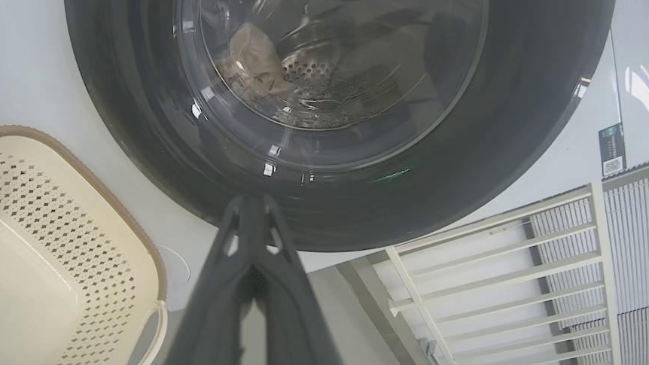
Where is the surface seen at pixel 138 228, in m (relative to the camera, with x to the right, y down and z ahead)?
(-0.237, 0.061, 0.449)

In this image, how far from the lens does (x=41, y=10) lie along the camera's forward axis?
0.308 m

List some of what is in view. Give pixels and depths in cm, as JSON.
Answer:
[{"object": "white slatted railing", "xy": [496, 269], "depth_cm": 144.7}, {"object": "door", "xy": [534, 65], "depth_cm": 33.3}]

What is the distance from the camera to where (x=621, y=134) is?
0.417m

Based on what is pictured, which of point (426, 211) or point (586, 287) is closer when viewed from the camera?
point (426, 211)

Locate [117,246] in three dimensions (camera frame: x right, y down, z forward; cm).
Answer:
(-27.0, 8.7, 45.9)

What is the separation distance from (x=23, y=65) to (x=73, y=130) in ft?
0.293

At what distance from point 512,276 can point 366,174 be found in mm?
1249

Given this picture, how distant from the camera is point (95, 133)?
0.394 m

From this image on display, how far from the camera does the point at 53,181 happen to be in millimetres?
400

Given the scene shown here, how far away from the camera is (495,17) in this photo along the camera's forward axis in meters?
0.320

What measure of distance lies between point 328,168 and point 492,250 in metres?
1.166

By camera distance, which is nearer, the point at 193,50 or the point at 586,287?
the point at 193,50

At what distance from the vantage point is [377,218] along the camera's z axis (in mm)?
419

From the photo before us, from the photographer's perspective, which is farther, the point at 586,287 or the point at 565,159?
the point at 586,287

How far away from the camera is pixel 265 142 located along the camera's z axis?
41.5 cm

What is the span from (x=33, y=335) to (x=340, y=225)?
0.393 m

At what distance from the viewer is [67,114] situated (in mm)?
379
